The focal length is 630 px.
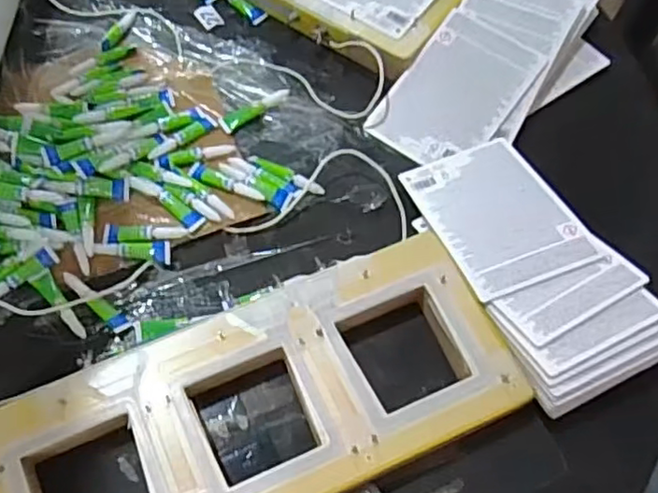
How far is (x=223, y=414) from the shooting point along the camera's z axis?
52.5 centimetres

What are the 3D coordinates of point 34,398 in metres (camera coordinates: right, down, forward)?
(-0.236, 0.122, 0.482)

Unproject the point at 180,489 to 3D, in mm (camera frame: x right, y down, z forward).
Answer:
(-111, 182, 458)

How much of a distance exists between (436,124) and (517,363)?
0.267 meters

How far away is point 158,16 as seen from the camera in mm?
731

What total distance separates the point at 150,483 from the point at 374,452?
0.172m

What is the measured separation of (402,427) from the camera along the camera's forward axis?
499mm

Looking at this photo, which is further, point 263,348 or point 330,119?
point 330,119

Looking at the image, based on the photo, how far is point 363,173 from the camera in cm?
64.4

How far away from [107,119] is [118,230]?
12.4 centimetres

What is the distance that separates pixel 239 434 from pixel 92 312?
0.173 meters

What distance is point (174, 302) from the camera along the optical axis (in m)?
0.569

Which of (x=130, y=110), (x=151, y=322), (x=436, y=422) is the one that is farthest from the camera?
(x=130, y=110)

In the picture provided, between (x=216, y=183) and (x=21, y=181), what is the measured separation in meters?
0.188

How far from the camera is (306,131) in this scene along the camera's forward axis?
2.201ft

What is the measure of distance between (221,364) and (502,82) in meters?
0.410

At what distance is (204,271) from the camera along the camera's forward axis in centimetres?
58.7

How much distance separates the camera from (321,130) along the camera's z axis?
2.205 feet

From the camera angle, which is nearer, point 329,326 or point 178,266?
point 329,326

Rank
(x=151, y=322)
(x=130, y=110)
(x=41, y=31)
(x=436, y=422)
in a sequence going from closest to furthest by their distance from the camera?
(x=436, y=422) → (x=151, y=322) → (x=130, y=110) → (x=41, y=31)

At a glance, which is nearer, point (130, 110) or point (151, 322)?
point (151, 322)

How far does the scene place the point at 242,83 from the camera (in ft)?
2.259

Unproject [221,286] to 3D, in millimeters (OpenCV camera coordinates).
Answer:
(-102, 37, 584)
